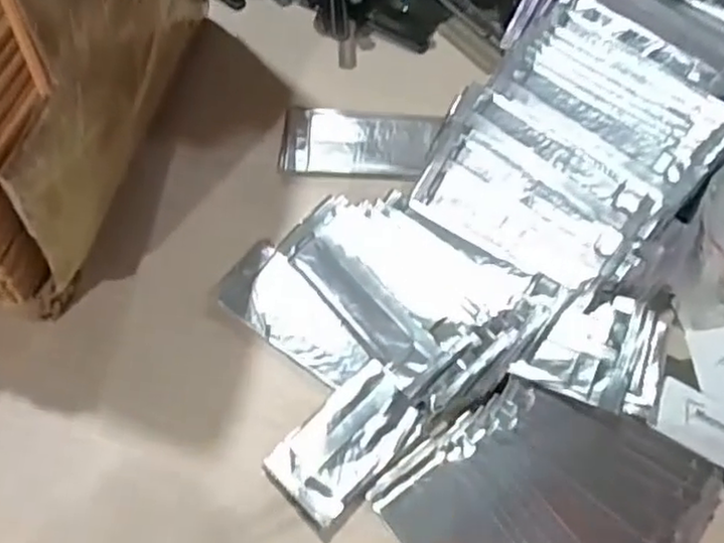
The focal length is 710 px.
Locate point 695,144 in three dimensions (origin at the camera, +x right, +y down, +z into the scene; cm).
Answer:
(17.6, -6.7, 37.5)

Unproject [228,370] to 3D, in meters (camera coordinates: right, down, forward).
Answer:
(-0.076, 0.056, 0.400)

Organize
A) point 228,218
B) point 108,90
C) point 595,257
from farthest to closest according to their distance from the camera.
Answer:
point 228,218 > point 595,257 > point 108,90

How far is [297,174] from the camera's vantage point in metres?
0.451

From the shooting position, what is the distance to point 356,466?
1.244ft

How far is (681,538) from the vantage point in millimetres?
375

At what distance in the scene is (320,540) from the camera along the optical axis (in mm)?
366

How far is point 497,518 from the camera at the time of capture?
37.2cm

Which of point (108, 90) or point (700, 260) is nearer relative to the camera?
point (108, 90)

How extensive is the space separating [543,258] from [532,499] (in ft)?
0.431

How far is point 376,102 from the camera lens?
0.479 metres

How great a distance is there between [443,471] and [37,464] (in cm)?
21.6

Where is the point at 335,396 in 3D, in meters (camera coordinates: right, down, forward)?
(-0.015, 0.070, 0.395)

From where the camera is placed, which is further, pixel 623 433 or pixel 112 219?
pixel 112 219

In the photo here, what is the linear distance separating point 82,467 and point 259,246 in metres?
0.157

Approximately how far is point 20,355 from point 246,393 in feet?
0.419

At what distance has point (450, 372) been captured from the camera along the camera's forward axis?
0.393 metres

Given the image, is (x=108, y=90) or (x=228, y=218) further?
(x=228, y=218)

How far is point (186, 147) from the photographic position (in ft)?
1.503

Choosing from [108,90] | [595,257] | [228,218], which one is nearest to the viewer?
[108,90]

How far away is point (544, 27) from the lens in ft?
1.323

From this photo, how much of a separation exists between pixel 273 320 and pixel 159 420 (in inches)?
3.27

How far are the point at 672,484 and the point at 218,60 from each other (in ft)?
1.264
